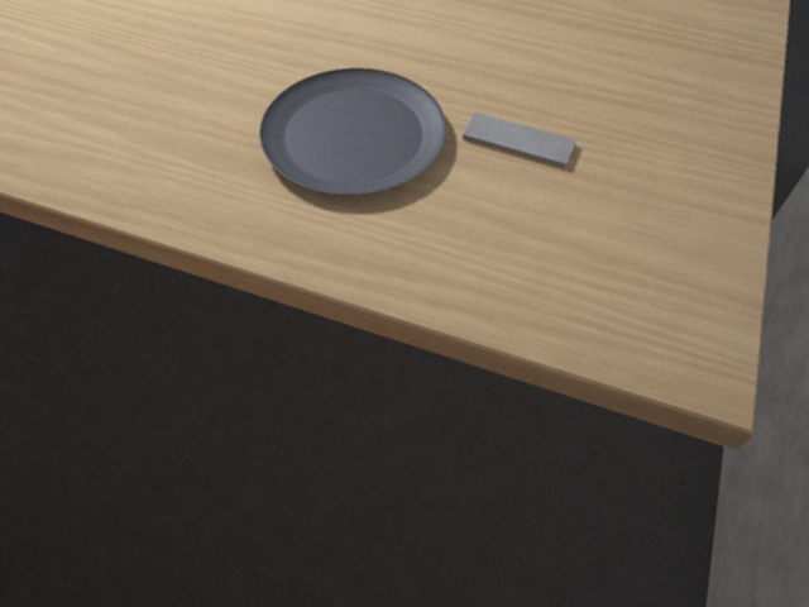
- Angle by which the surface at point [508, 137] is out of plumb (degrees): 90°
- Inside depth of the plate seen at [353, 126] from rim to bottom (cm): 0.9 cm
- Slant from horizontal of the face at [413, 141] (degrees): 0°
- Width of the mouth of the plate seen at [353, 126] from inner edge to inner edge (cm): 16.1 cm
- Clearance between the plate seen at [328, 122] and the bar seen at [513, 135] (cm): 1.6 cm
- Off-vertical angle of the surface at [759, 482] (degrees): 0°
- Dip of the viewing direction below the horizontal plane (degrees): 56°
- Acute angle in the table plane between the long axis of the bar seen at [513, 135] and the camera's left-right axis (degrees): 23°
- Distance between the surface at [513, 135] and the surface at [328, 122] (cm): 16.6 cm
